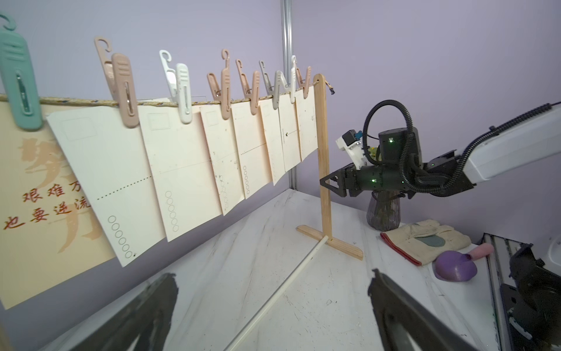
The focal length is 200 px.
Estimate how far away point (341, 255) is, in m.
0.579
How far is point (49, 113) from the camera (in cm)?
14.6
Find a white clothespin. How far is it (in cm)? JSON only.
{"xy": [176, 76], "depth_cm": 19.5}
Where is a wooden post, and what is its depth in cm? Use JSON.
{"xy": [351, 250], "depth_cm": 58.1}
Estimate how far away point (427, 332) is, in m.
0.065
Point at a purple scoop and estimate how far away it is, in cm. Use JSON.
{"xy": [454, 267], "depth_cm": 49.1}
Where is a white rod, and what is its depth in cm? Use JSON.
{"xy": [266, 307], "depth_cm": 45.0}
